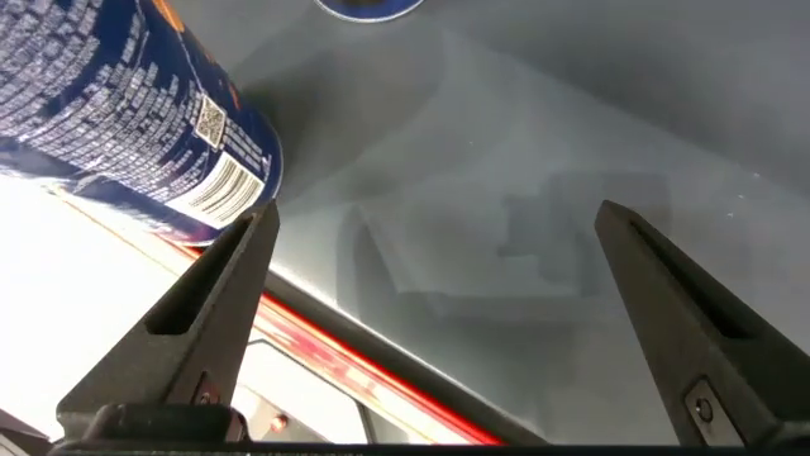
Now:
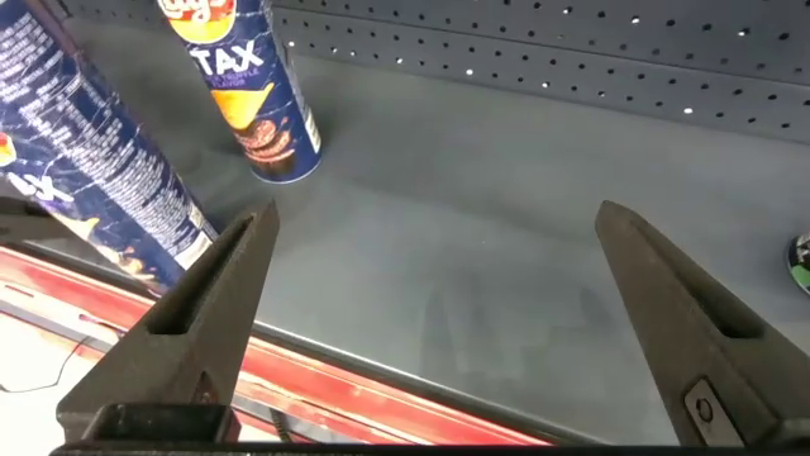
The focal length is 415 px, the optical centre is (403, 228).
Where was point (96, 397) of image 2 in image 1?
on the gripper
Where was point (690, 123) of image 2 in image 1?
out of view
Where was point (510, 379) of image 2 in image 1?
out of view
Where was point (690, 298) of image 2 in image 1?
on the gripper
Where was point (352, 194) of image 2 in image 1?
[502, 85]
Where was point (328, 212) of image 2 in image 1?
[453, 114]
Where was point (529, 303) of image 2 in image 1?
out of view
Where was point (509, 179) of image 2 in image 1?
out of view
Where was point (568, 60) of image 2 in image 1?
out of view
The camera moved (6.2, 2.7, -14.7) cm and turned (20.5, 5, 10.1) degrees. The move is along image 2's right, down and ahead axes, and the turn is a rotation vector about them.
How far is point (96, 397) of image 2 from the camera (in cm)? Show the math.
Same point in image 1: it moves with the camera, so can't triangulate
Estimated depth ≈ 6.3 cm
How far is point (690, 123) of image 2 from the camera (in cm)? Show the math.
Same point in image 1: out of view, so can't triangulate
Estimated depth ≈ 37.2 cm
